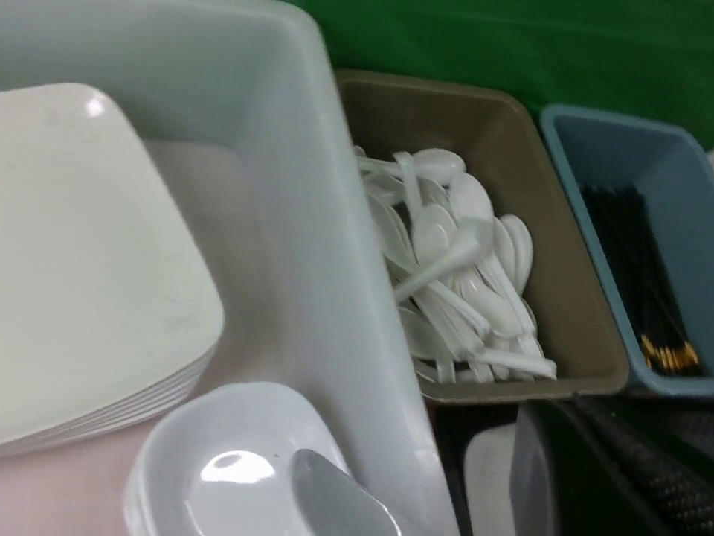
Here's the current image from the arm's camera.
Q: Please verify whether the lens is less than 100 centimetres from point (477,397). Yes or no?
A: Yes.
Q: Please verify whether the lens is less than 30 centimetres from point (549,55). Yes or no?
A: No.
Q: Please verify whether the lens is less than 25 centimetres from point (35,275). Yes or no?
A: No.
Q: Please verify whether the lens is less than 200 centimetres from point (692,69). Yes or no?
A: Yes.
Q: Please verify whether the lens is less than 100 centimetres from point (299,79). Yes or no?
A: Yes.
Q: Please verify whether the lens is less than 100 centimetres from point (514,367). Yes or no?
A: Yes.
